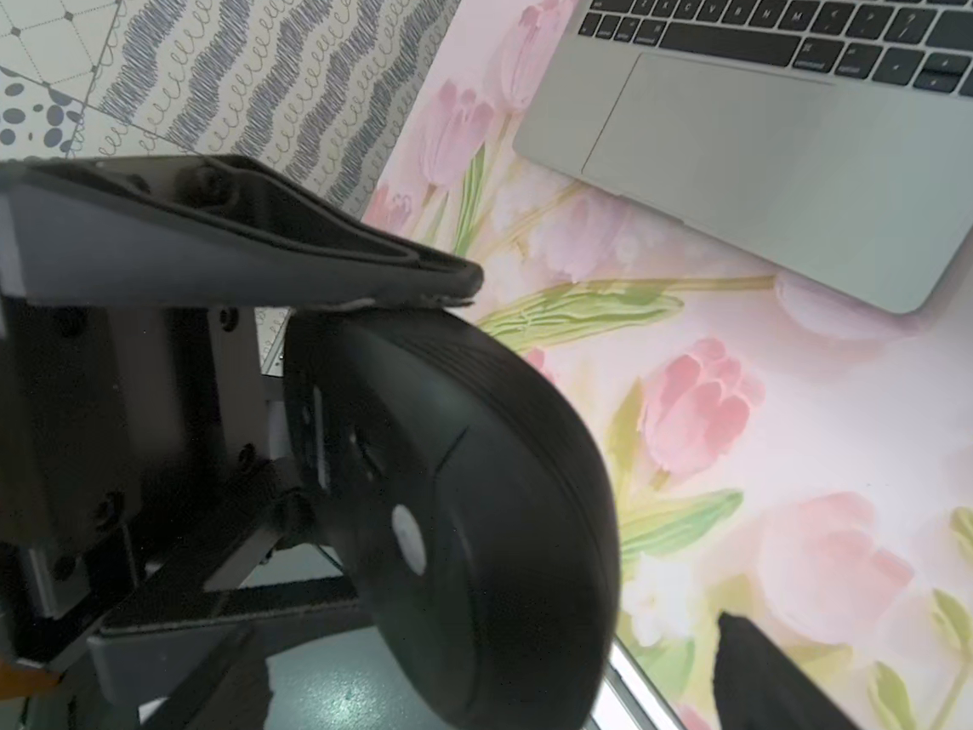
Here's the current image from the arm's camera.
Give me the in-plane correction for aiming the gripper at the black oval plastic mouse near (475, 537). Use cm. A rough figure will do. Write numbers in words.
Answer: left: zero centimetres, up: three centimetres
